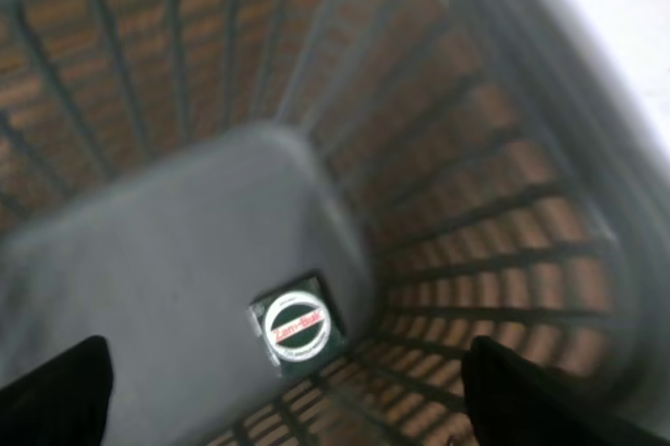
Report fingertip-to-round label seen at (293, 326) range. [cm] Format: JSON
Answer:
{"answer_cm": 27.0}
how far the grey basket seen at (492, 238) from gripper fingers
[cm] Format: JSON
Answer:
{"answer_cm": 21.4}
